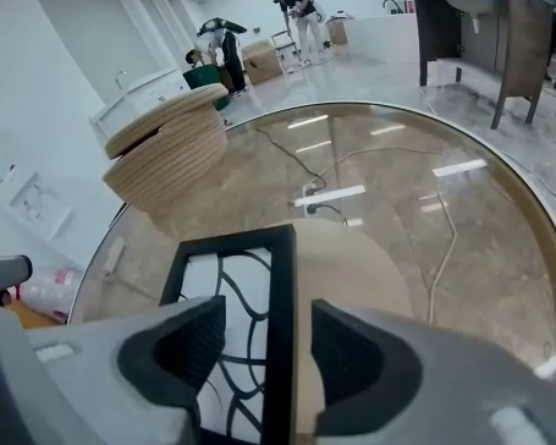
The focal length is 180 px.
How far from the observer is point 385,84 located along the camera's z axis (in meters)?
1.29

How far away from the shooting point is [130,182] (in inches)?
8.11

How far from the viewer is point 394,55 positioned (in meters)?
1.56

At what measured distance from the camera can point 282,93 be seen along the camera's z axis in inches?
73.49

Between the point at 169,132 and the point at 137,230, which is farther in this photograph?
the point at 137,230

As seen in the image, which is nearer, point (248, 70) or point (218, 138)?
point (218, 138)

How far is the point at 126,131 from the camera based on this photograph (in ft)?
0.56

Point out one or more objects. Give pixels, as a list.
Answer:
- tan mat (358,267)

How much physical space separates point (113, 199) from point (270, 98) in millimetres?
1957

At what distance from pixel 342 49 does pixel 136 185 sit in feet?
15.83

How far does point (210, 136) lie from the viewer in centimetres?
24.7

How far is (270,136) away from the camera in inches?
13.71

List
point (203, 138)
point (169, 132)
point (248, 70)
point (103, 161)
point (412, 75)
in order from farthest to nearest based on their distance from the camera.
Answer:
point (248, 70), point (412, 75), point (103, 161), point (203, 138), point (169, 132)

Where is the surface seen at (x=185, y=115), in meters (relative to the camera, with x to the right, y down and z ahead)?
(-0.119, -0.138, 0.199)

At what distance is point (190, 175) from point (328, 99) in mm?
1622

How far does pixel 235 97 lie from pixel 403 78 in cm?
241.3

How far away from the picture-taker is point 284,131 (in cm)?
34.0

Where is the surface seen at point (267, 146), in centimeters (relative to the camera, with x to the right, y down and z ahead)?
(-2.1, -15.5, 35.6)
